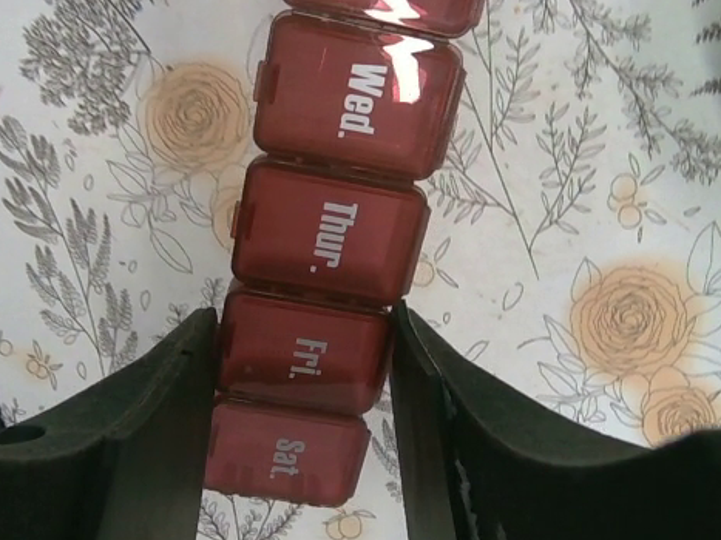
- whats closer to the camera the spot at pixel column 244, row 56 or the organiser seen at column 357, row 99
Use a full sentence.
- Of the two, the spot at pixel column 244, row 56 and the organiser seen at column 357, row 99, the one nearest the camera is the organiser seen at column 357, row 99.
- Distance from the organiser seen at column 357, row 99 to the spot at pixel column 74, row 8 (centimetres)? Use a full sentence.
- The vector from the spot at pixel column 74, row 8 to the organiser seen at column 357, row 99 has a length of 14.6 cm.
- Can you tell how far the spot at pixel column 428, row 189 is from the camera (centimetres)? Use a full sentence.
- The distance from the camera to the spot at pixel column 428, row 189 is 21.7 cm.
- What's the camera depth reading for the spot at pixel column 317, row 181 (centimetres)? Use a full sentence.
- The spot at pixel column 317, row 181 lies at roughly 12.4 cm from the camera.
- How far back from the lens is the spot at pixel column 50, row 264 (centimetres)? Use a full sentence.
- The distance between the lens and the spot at pixel column 50, row 264 is 21.6 cm.
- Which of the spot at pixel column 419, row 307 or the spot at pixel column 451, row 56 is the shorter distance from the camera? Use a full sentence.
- Comparing how far the spot at pixel column 419, row 307 and the spot at pixel column 451, row 56 are from the camera, the nearer is the spot at pixel column 451, row 56.
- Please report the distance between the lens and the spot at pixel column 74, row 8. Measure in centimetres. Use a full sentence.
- The spot at pixel column 74, row 8 sits 20.5 cm from the camera.
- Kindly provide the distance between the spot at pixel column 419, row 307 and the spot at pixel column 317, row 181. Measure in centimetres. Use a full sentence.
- The distance from the spot at pixel column 419, row 307 to the spot at pixel column 317, row 181 is 10.8 cm.
